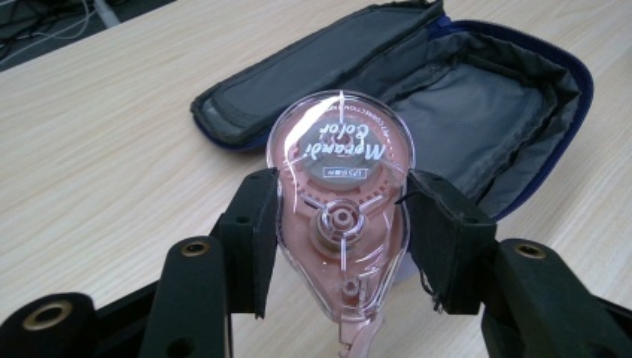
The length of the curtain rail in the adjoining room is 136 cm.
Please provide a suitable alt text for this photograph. A black gripper holds a pink correction tape dispenser in front of an open pencil case.
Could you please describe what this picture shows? The picture shows a pink, transparent-cased correction tape held between two black gripper fingers, with an open, empty dark case lying behind it on a light wooden surface.
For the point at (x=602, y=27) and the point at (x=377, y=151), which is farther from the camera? the point at (x=602, y=27)
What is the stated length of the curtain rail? 136 cm
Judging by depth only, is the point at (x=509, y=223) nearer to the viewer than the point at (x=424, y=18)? yes
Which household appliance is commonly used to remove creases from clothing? An iron
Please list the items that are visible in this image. A pink correction tape, an open dark zippered case, black gripper fingers, a light wood-grain surface and some cables are visible.
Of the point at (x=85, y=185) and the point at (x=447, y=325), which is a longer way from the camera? the point at (x=85, y=185)
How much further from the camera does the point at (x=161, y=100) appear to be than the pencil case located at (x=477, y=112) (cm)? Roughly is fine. about 5 centimeters
